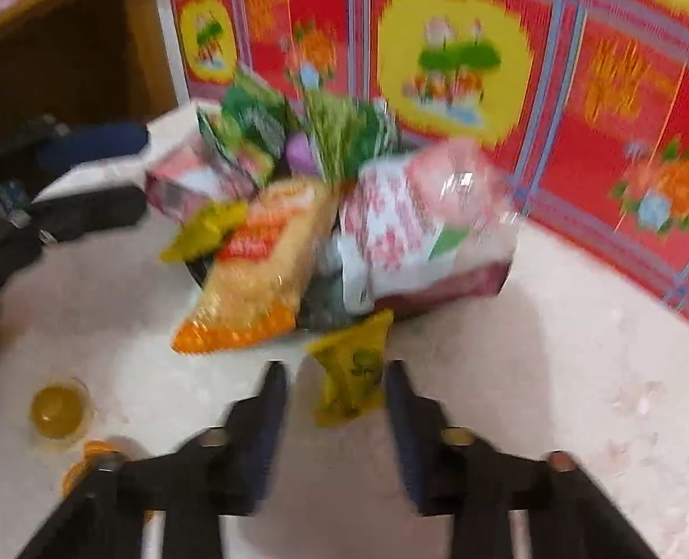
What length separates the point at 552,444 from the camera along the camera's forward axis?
0.12 meters

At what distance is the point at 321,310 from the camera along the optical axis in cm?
15.0

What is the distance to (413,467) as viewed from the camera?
0.07 meters

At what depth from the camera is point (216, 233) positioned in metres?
0.15

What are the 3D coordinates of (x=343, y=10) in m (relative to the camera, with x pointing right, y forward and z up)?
(0.000, 0.214, 0.208)

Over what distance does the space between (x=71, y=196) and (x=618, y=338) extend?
0.27 meters

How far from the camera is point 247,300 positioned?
0.12 meters

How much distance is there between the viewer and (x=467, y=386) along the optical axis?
0.14 meters

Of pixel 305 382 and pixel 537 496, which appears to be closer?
pixel 537 496

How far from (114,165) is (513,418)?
374 millimetres

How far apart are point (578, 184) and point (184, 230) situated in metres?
0.24

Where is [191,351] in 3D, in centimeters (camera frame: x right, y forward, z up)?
(-5.8, 12.4, -2.8)

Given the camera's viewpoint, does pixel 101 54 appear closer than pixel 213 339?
No

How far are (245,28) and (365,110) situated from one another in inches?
9.51

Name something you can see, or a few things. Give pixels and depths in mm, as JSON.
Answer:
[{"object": "white marbled tabletop", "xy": [595, 353], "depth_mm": 148}, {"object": "long orange-and-yellow bag", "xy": [250, 284], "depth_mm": 126}, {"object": "small yellow plastic snack packet", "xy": [352, 382], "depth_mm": 132}, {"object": "pink-and-white pouch", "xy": [423, 216], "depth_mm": 139}]

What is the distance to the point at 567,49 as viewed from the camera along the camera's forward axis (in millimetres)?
141

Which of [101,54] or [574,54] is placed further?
[101,54]

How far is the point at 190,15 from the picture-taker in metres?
0.31
